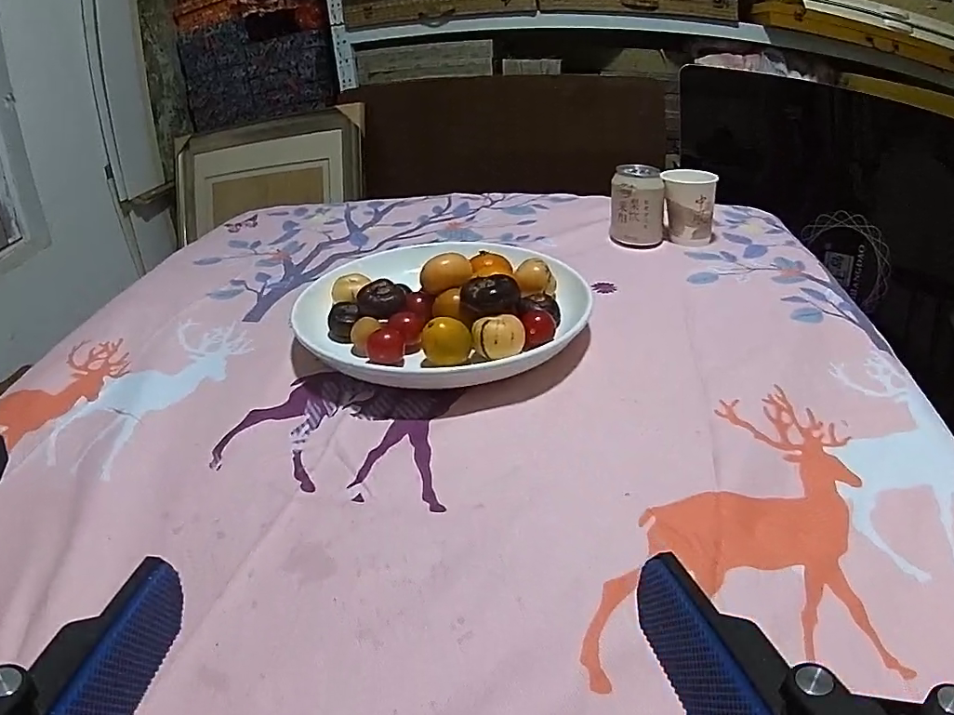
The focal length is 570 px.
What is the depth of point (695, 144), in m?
1.189
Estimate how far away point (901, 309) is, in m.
1.155
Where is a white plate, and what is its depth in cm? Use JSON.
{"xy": [395, 263], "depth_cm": 58.2}
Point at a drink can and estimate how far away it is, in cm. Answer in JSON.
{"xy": [638, 192], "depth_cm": 59.0}
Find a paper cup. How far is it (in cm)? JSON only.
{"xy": [689, 188], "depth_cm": 57.5}
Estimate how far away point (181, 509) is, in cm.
35.0
